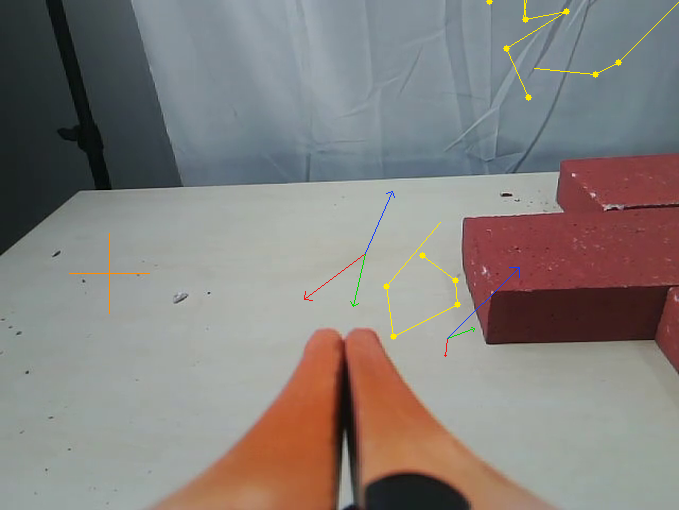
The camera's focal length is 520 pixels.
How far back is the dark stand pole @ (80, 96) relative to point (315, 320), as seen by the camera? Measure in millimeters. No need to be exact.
283
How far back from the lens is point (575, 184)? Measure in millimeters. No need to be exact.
547
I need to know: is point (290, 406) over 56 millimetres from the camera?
Yes.
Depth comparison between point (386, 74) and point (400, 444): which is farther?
point (386, 74)
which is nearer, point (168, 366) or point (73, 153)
point (168, 366)
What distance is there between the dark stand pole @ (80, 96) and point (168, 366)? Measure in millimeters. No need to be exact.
486
